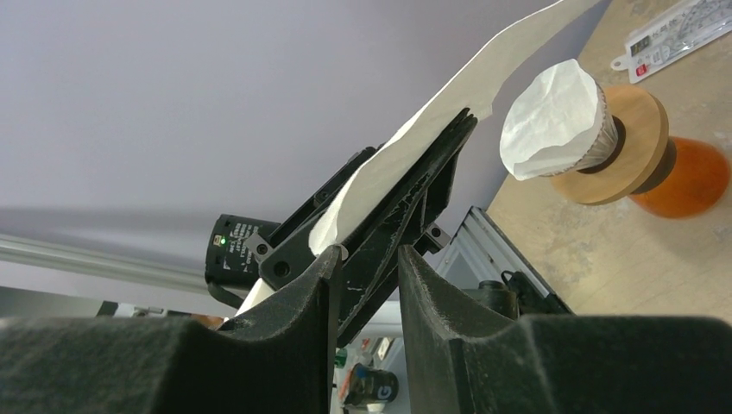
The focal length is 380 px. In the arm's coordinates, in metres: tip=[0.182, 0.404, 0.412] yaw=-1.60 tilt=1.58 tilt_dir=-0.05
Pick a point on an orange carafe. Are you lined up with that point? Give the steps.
Orange carafe: at (690, 191)
Spot straight below the gripper: right of the image
Gap right in the image ≈ 0.001 m
Gap up in the image ≈ 0.179 m
Image right, in the arm's axes = (cos(yaw), sin(yaw)) = (cos(-1.60), sin(-1.60)) = (-0.029, -1.000)
Image up, in the arm's axes = (-sin(yaw), cos(yaw)) = (1.000, -0.029)
Move = gap right × image right + gap up × image up = 0.001 × (-0.029, -1.000) + 0.179 × (1.000, -0.029) = (0.179, -0.006) m
New position = tip + move = (0.182, 0.404) + (0.179, -0.006) = (0.361, 0.398) m
Distance to move = √(0.179² + (-0.006)²) = 0.179 m
Lined up (within 0.02 m)? 0.179 ≥ 0.02, so no
